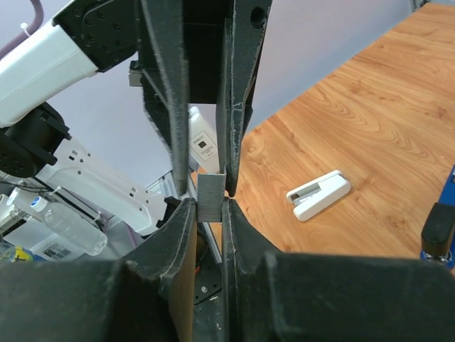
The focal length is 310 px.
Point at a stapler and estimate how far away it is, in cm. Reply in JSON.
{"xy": [322, 192], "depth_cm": 52.0}
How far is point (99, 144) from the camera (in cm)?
76.7
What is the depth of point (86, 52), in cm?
27.3
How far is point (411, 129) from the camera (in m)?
0.531
